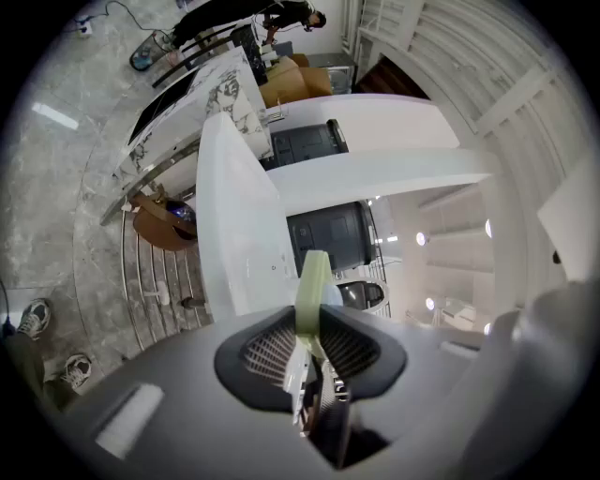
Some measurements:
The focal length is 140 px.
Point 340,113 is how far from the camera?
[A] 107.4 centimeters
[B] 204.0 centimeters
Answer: [A]
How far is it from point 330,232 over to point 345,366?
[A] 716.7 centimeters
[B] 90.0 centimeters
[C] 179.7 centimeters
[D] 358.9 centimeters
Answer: [B]
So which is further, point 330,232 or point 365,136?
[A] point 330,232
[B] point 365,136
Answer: [B]
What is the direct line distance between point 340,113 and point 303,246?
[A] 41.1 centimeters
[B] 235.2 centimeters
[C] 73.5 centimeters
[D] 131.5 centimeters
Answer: [D]
